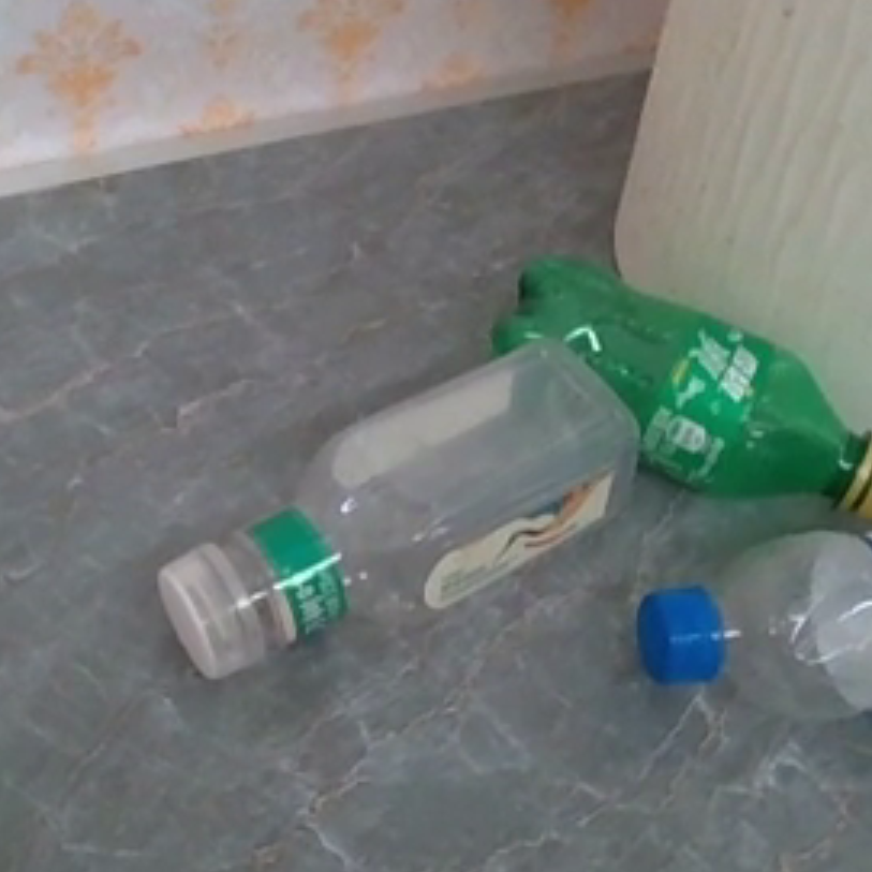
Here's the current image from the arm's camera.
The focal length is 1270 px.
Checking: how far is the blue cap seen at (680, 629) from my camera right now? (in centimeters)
39.6
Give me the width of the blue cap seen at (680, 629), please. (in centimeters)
2.7
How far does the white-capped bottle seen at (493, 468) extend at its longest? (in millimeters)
164
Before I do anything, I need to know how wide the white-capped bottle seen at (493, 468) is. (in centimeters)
6.7
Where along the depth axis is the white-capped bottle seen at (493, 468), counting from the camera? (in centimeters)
41.5
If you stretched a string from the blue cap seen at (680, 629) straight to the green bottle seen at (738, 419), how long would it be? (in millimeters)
93
